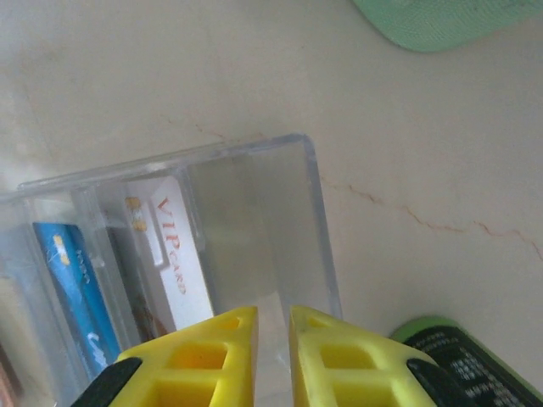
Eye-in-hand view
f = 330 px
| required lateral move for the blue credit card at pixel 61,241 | left |
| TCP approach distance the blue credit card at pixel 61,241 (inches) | 1.5 |
